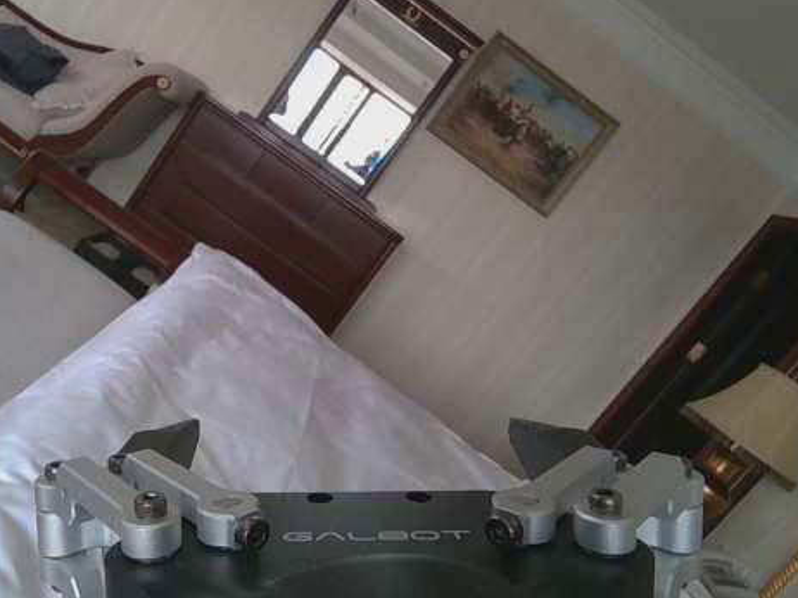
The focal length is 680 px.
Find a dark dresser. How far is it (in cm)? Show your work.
Position in the image: (230, 185)
Edge pixels: (165, 147), (369, 281)
Size in pixels = sqrt((369 - 165)^2 + (281 - 147)^2) = 244 px
True size: about 113.1 cm
Depth = focal length * true size / size in pixels = 680 * 113.1 / 244 = 315.2 cm
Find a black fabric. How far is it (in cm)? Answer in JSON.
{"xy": [7, 50], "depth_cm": 296.9}
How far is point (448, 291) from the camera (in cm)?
371.6
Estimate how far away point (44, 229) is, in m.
3.020
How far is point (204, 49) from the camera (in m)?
3.510
